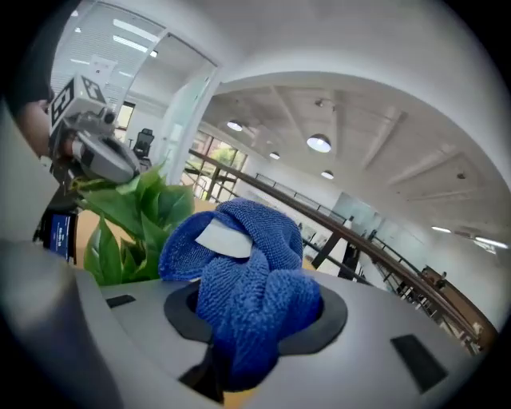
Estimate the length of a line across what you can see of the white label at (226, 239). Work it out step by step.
Actual size ≈ 1.7 cm
Opposite edges: (219, 253), (232, 229)
Apparent size = √((232 − 219)² + (253 − 229)²) = 27 px
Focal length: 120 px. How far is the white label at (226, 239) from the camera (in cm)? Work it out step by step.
Distance = focal length × actual size ÷ apparent size = 120 × 1.7 ÷ 27 = 7.6 cm
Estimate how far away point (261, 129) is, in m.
4.383
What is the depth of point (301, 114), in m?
3.261
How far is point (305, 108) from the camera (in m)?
2.873
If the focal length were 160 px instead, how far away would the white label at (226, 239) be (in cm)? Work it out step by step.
Distance = focal length × actual size ÷ apparent size = 160 × 1.7 ÷ 27 = 10.1 cm
